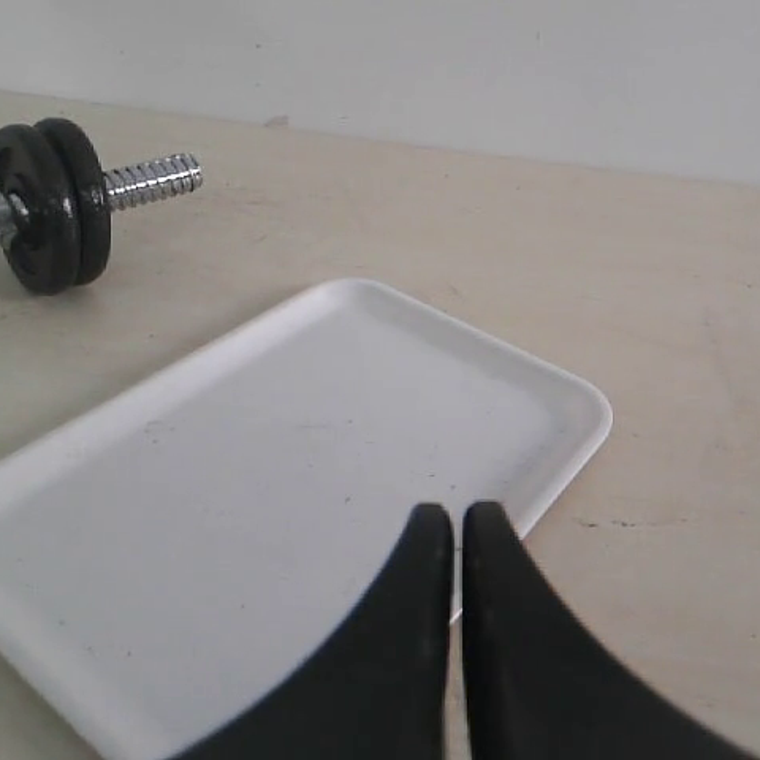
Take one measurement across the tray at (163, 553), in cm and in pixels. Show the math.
Real size ≈ 26.5 cm
Opposite edges: (5, 658), (506, 344)
Apparent size = √((506 - 5)² + (658 - 344)²) = 591 px
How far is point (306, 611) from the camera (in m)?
0.298
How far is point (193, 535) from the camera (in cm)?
32.1
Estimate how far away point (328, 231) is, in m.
0.536
